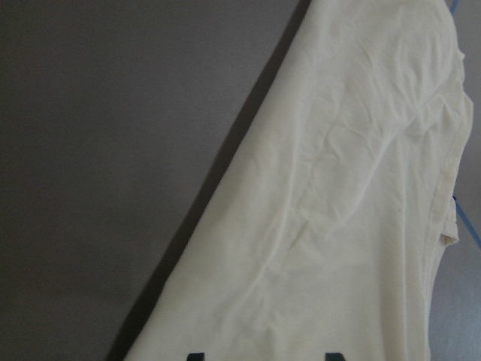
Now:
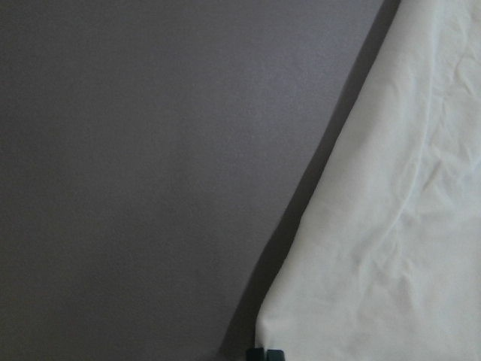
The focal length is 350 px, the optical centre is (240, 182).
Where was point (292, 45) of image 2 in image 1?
[154, 131]
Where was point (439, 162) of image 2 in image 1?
[306, 222]
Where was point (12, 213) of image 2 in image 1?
out of view
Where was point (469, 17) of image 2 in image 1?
[342, 88]
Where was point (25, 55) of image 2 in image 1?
out of view
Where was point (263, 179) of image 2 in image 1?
[120, 256]
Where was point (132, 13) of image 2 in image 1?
out of view
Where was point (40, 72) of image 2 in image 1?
out of view
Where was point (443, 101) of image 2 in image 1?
[311, 168]
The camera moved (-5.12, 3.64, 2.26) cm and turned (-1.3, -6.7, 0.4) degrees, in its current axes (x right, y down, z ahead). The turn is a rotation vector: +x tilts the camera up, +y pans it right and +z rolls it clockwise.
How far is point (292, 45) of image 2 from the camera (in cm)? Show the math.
Same point in image 1: (154, 131)
Lens distortion: small
Corrected for the turn = (154, 131) rotated by (1.3, 6.7, -0.4) degrees = (196, 124)
Parallax in x = 196 − 292 = -96 px
Pixels from centre = 196 − 240 = -44 px
Depth = (focal length × move right − pixels from centre × move ahead) / parallax = (350 × (-5.12) − (-44) × 2.26) / (-96) = (-1792 − (-99.44)) / (-96) = -1692.56 / (-96) = 17.6 cm
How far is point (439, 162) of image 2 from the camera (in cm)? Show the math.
Same point in image 1: (306, 222)
Lens distortion: small
Corrected for the turn = (306, 222) rotated by (1.3, 6.7, -0.4) degrees = (350, 214)
Parallax in x = 350 − 439 = -89 px
Pixels from centre = 350 − 240 = 110 px
Depth = (focal length × move right − pixels from centre × move ahead) / parallax = (350 × (-5.12) − 110 × 2.26) / (-89) = (-1792 − 248.6) / (-89) = -2040.6 / (-89) = 22.9 cm
